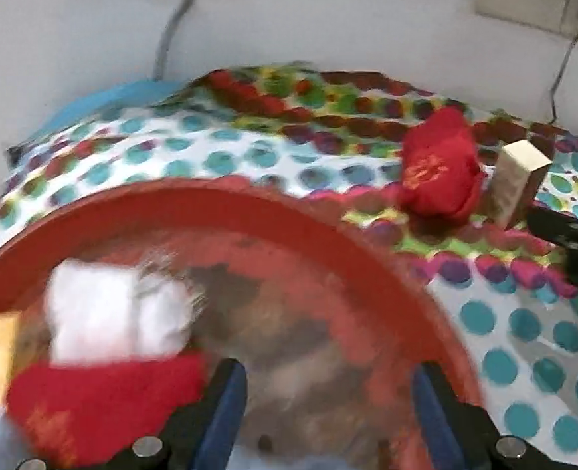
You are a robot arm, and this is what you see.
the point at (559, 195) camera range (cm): 31
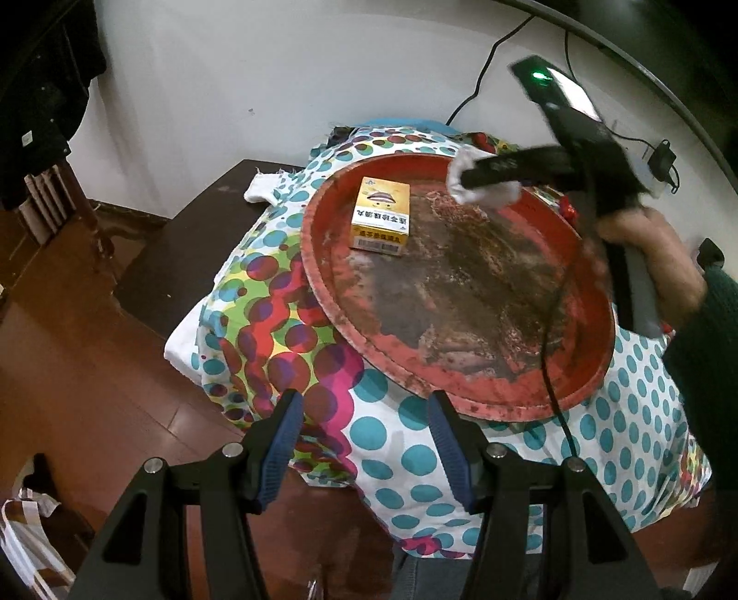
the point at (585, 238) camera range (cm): 16
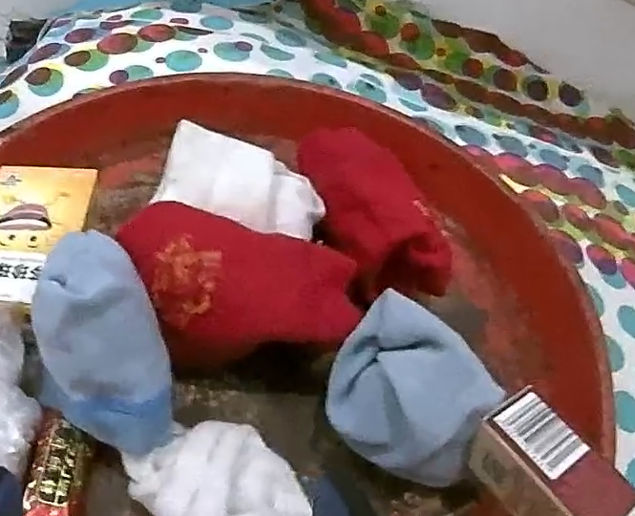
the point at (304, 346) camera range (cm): 26
